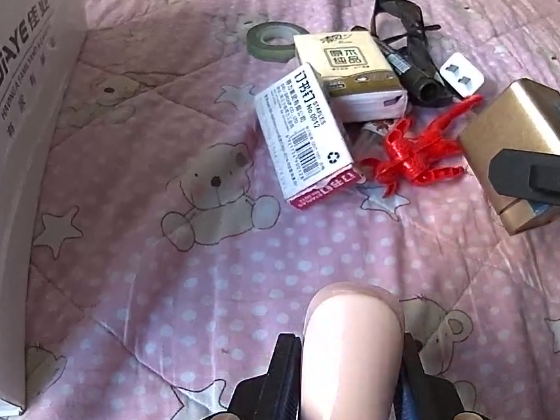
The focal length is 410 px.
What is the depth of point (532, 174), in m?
0.137
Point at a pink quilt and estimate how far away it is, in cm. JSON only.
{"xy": [216, 279], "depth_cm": 16.7}
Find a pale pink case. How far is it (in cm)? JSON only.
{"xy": [347, 384], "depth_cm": 8.7}
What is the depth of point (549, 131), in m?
0.140
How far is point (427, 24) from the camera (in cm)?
36.0
